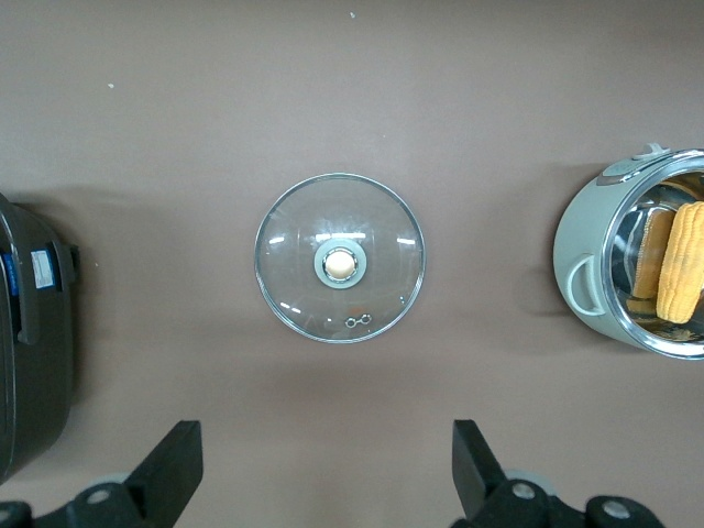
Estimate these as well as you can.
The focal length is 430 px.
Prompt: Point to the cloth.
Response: This photo doesn't show any cloth.

Prompt: Give me the depth of point 73,141.
Response: 57.8cm

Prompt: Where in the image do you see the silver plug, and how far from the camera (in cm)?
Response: I can't find the silver plug in this picture.

Prompt: Find the corn and give the pixel.
Response: 682,263

Prompt: If you stretched a string from point 660,414 straight to point 509,135, how long would it be?
Response: 47.6cm

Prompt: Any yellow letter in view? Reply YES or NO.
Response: NO

